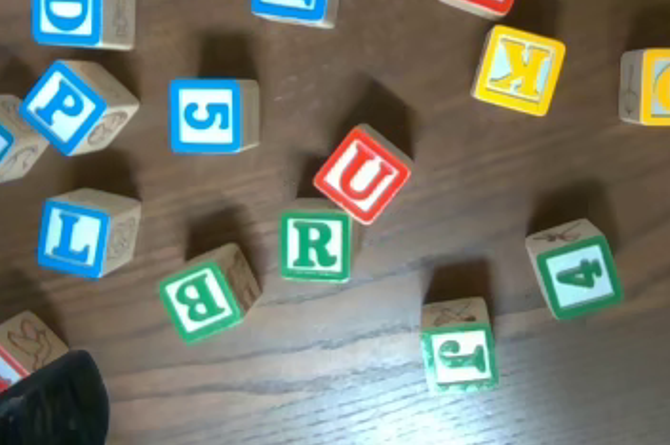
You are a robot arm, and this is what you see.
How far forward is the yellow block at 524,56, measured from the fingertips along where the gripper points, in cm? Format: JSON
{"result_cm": 16.9}
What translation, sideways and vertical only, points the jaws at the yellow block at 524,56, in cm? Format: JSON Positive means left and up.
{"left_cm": -4.9, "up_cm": 0.7}
